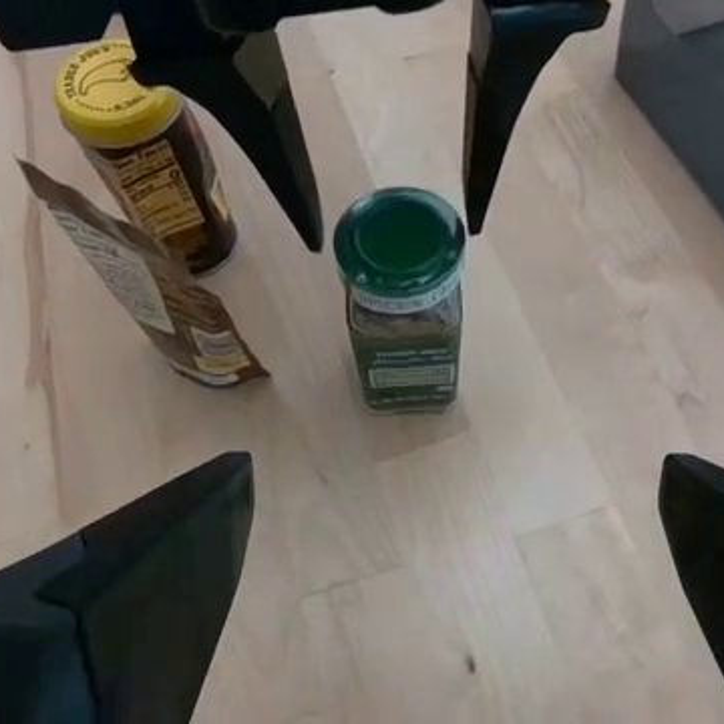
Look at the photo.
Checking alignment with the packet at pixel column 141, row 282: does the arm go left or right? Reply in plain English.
The answer is left.

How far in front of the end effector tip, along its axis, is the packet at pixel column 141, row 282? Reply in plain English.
Approximately 148 mm.

